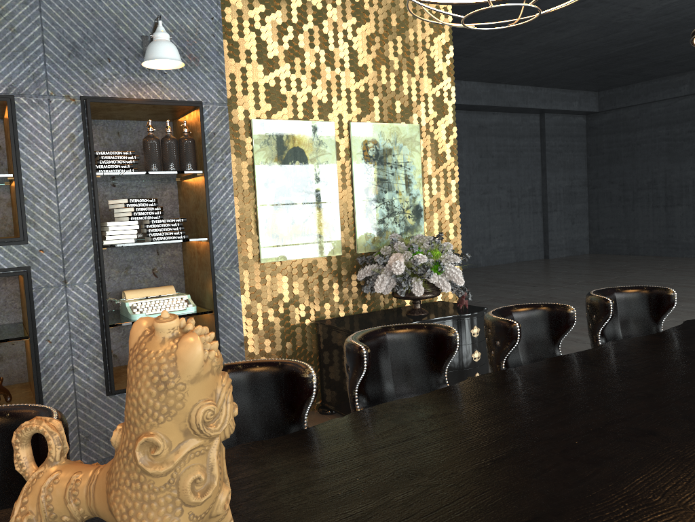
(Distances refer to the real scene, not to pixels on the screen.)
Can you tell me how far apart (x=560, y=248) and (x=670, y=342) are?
1414 cm

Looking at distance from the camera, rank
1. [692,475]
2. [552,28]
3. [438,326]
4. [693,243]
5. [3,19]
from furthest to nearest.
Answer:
1. [693,243]
2. [552,28]
3. [3,19]
4. [438,326]
5. [692,475]

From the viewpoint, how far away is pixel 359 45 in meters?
4.96

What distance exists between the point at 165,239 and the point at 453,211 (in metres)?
2.70

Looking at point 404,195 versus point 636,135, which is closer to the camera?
point 404,195

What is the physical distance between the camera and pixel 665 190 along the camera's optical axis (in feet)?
48.6

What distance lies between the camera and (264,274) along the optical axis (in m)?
4.58

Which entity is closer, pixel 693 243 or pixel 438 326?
pixel 438 326

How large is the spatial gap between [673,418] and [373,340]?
1.09 metres

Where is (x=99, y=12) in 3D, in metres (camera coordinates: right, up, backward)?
(-1.51, 1.48, -3.67)

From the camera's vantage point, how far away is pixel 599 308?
2.99 metres

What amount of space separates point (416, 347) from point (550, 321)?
75 centimetres

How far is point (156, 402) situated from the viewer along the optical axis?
3.16 ft

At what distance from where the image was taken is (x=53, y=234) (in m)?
3.58

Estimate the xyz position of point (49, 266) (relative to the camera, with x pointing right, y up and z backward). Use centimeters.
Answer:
(-177, -7, -358)

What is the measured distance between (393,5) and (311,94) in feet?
3.77

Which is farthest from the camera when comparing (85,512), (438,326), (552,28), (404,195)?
(552,28)

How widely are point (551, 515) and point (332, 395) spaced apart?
3.47 metres

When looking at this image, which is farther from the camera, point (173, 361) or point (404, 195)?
point (404, 195)

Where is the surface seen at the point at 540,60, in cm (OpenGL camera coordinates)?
(383, 386, -1194)

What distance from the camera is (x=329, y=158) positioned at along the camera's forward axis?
4807 mm

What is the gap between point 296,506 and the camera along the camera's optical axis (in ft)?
4.54

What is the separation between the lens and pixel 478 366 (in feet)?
15.7
